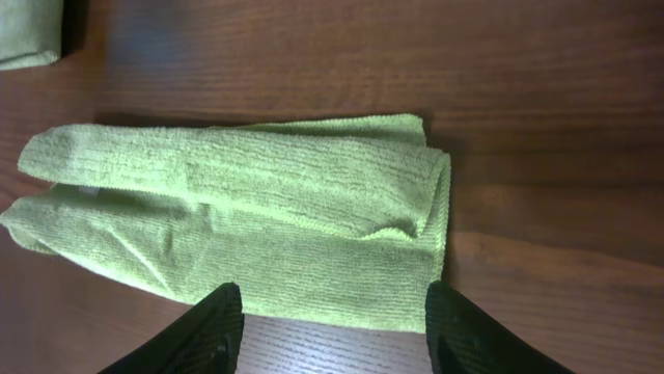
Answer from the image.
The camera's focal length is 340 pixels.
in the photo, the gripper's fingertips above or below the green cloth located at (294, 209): Below.
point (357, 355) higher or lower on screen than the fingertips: Lower.
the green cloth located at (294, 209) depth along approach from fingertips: 10 centimeters.
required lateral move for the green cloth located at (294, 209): Left.
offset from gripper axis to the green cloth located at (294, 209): 2 centimeters left, then 2 centimeters down.
